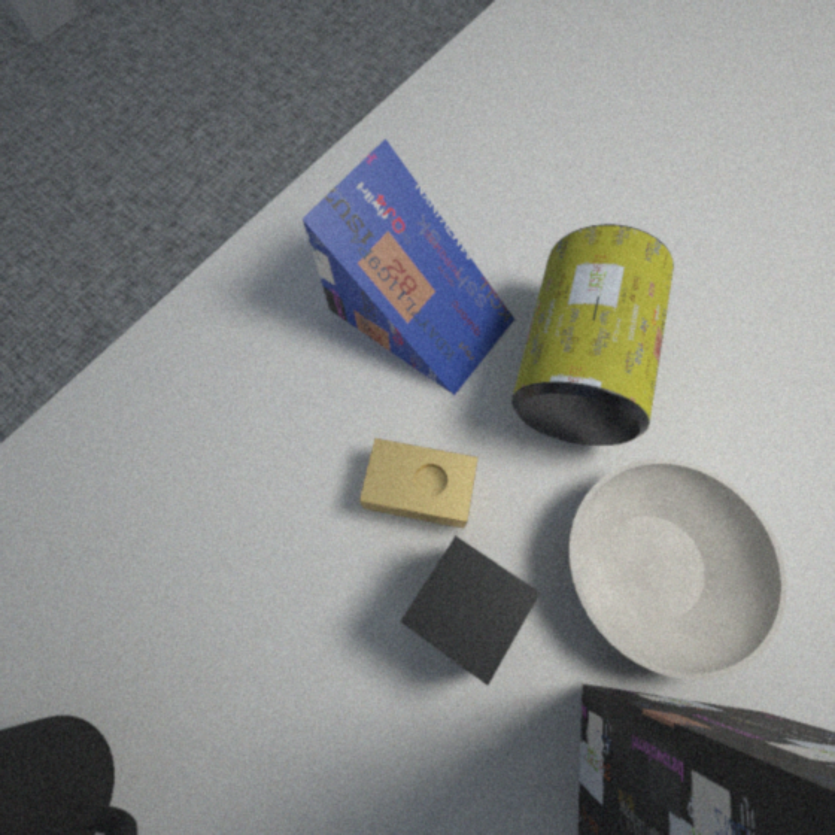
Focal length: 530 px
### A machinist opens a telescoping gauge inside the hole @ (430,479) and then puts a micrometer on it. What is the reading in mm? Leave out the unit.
19

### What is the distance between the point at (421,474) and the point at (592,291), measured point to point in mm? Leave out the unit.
137

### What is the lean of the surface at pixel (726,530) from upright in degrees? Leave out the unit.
44

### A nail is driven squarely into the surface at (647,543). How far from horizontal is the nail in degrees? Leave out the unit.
90

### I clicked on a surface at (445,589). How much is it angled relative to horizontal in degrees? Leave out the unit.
0

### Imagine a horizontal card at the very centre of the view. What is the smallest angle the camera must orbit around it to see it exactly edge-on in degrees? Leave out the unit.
70

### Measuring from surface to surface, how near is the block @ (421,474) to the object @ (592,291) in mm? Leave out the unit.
34

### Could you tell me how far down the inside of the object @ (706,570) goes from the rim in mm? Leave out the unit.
28

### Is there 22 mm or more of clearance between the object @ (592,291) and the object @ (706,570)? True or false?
false

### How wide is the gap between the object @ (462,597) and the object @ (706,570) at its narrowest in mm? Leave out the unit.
22

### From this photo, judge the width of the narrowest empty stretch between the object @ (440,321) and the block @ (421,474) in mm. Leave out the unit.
44

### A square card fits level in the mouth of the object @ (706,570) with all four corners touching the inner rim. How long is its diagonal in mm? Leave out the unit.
104

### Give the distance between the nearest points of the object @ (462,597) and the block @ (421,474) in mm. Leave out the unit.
12

